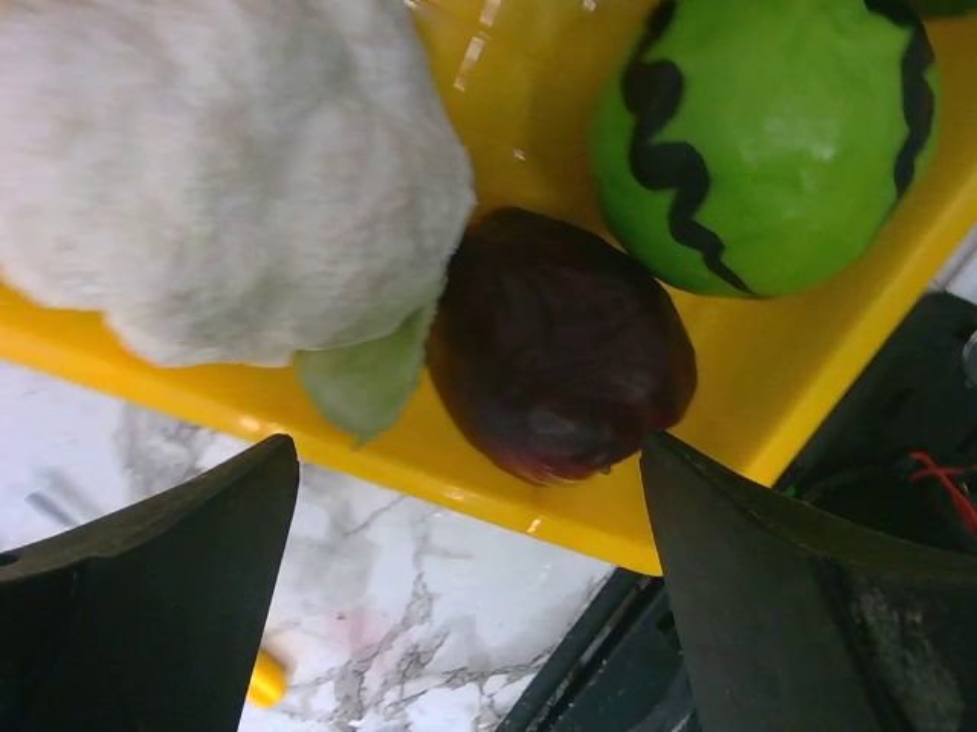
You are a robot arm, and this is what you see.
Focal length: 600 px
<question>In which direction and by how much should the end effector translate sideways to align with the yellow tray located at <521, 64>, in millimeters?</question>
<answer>16 millimeters to the right</answer>
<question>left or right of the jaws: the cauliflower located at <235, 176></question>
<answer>left</answer>
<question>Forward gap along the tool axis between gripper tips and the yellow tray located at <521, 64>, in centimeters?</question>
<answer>11 centimeters</answer>
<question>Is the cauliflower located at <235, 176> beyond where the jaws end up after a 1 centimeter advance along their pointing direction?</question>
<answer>yep</answer>
